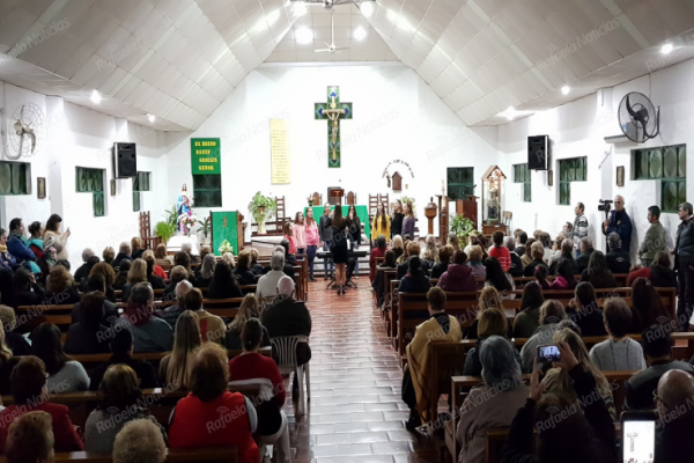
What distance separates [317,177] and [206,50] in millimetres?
6766

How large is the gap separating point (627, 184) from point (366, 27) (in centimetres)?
906

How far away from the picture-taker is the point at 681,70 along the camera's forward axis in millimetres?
9070

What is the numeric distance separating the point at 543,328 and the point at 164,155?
54.7 ft

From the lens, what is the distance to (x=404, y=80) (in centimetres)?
1941

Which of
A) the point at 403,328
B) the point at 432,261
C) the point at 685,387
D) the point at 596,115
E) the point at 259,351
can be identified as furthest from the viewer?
the point at 596,115

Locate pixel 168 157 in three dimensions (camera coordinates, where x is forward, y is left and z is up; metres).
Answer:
(19.41, 5.23, 2.15)

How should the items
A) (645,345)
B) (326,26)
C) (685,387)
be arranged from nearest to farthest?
(685,387), (645,345), (326,26)

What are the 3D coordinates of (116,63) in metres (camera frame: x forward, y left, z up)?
(10.54, 3.67, 2.68)

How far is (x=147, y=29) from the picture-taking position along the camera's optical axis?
1016 centimetres

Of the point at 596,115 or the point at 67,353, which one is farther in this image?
the point at 596,115

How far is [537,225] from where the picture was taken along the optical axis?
16.2 meters

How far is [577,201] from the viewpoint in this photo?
44.7 feet

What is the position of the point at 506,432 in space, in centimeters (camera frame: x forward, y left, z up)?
(304, -73, -92)

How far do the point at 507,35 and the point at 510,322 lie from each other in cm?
662

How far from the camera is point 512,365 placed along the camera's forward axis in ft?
11.2

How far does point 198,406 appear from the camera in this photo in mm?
3080

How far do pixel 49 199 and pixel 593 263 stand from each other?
8958 millimetres

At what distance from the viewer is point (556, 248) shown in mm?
9320

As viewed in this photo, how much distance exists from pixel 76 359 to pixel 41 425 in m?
2.15

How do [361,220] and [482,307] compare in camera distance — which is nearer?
[482,307]

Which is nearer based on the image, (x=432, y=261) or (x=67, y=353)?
(x=67, y=353)

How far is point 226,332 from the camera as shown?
4.96m
